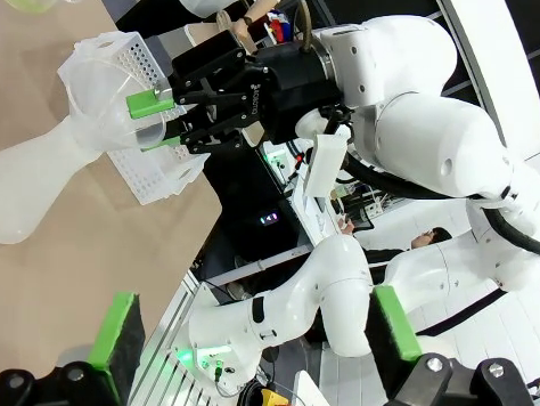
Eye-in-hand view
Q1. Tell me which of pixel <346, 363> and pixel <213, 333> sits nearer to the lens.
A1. Pixel <213, 333>.

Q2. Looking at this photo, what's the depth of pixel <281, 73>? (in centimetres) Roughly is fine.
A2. Approx. 35 centimeters.

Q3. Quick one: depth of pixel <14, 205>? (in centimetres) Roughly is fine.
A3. Approx. 36 centimeters.

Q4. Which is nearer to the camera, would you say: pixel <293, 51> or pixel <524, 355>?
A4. Pixel <293, 51>.

